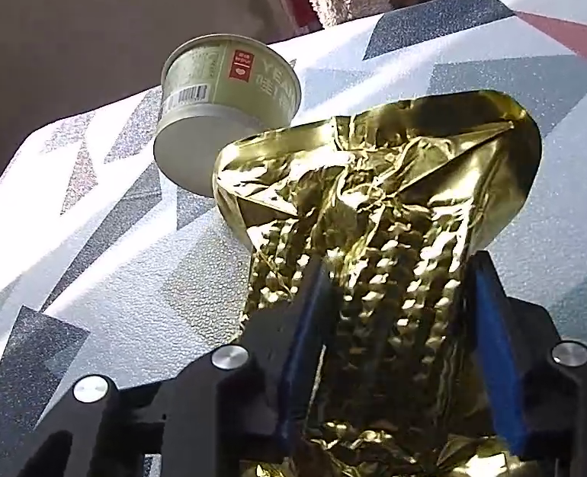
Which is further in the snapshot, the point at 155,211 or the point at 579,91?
the point at 155,211

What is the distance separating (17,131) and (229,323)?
1.17m

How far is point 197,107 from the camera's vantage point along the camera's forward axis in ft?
0.71

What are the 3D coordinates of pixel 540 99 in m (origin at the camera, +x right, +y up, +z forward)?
(0.121, 0.067, 0.201)

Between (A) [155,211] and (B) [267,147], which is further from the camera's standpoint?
(A) [155,211]

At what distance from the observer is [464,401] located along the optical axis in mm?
105

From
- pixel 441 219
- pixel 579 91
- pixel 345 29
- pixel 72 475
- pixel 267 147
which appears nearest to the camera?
pixel 72 475

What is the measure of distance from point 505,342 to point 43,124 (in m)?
1.28

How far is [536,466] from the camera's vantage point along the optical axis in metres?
0.09

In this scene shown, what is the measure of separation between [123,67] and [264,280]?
112.2 centimetres

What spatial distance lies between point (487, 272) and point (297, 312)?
0.04 m

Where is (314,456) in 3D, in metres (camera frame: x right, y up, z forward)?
(0.003, -0.054, 0.107)

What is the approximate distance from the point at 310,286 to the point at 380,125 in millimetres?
55

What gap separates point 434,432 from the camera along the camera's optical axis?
10.0 centimetres

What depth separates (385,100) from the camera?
0.858 ft

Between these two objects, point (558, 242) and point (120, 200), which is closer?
point (558, 242)

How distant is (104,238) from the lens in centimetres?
33.0

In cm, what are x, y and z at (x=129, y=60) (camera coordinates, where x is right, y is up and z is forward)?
(-43.1, 42.1, 107.7)

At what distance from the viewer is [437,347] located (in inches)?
4.10

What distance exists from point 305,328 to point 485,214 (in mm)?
56

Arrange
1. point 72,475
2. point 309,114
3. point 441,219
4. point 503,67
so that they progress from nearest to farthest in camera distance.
1. point 72,475
2. point 441,219
3. point 503,67
4. point 309,114

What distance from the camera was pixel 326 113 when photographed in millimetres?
284

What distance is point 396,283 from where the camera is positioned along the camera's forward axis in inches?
4.37
